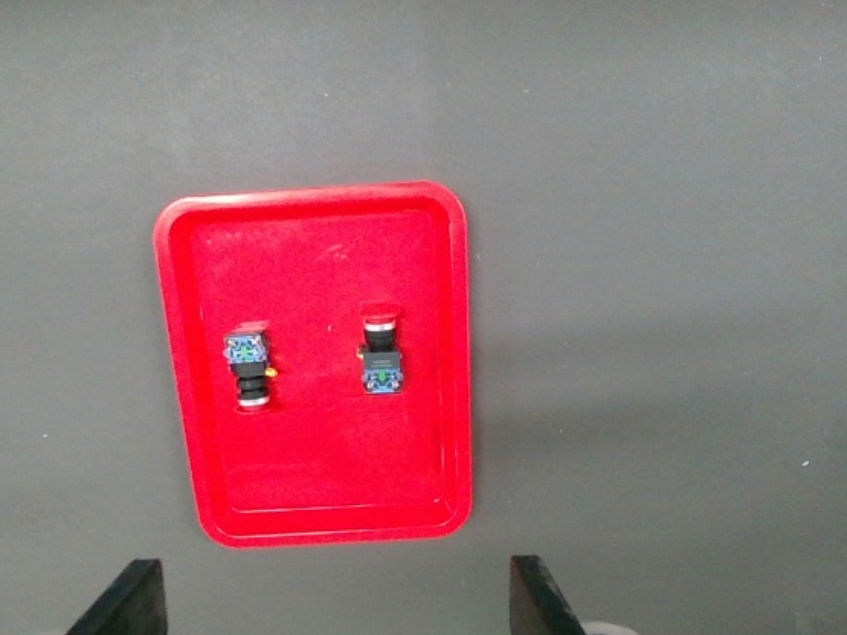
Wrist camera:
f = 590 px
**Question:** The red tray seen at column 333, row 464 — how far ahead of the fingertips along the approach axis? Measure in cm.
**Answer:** 41.7cm.

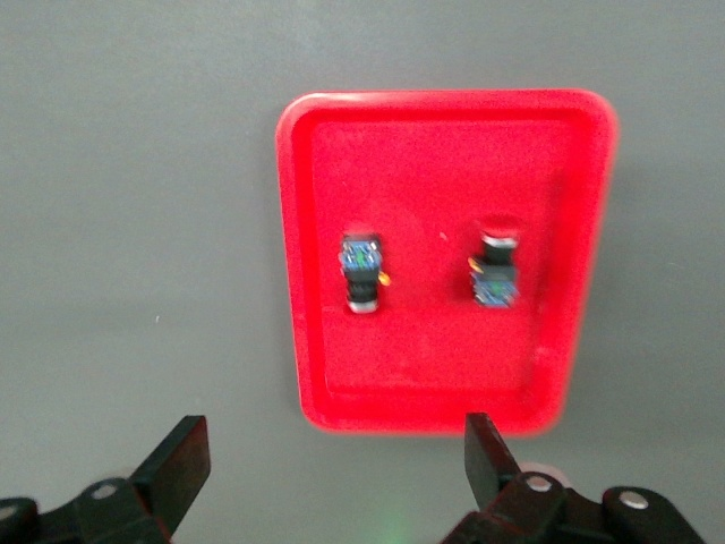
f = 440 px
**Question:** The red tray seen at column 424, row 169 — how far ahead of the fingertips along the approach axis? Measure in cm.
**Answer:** 22.8cm.

